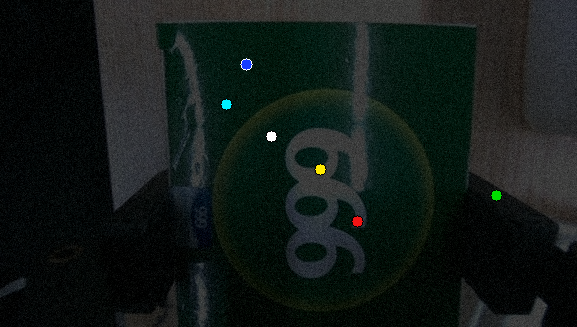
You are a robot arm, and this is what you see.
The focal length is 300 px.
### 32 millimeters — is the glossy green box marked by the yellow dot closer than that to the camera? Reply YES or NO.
NO

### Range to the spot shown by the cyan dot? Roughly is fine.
approx. 71 millimeters

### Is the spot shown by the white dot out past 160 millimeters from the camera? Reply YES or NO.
NO

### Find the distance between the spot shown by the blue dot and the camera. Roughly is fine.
approx. 70 millimeters

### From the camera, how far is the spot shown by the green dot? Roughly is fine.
approx. 74 millimeters

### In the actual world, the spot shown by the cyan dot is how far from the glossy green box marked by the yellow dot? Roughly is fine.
approx. 28 millimeters

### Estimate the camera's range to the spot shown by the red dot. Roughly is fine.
approx. 75 millimeters

